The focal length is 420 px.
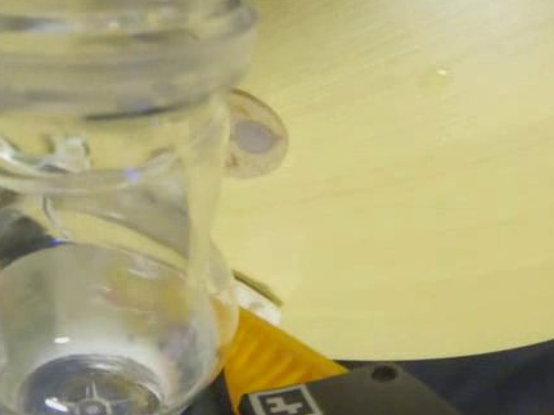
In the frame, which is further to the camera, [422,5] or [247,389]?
[422,5]

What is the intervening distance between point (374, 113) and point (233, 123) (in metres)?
0.100

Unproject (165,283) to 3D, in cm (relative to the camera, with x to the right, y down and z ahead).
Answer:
(-2.3, 1.9, 8.8)

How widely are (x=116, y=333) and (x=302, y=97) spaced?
0.209 m

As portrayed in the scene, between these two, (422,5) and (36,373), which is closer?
(36,373)

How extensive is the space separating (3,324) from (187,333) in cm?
4.1

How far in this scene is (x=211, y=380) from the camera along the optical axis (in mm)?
96

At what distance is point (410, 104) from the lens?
0.240 meters

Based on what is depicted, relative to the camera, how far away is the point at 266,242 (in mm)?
429

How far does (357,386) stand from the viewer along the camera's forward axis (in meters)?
0.090

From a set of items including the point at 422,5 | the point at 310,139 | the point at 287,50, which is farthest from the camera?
the point at 310,139

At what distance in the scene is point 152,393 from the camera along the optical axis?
0.283ft

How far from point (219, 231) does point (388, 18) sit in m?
0.303

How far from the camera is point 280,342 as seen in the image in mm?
118

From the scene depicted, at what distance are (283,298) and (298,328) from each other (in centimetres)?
11.8

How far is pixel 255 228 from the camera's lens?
0.412 metres

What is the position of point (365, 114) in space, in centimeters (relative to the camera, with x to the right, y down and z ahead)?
(5.8, -6.1, 25.7)

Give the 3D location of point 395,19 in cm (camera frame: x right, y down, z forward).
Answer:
(7.1, -10.2, 19.6)

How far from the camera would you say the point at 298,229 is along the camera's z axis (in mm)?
391

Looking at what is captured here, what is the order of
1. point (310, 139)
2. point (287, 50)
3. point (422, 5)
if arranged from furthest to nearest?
1. point (310, 139)
2. point (287, 50)
3. point (422, 5)

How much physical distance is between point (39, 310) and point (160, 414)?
4.0cm

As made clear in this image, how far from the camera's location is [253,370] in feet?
0.340
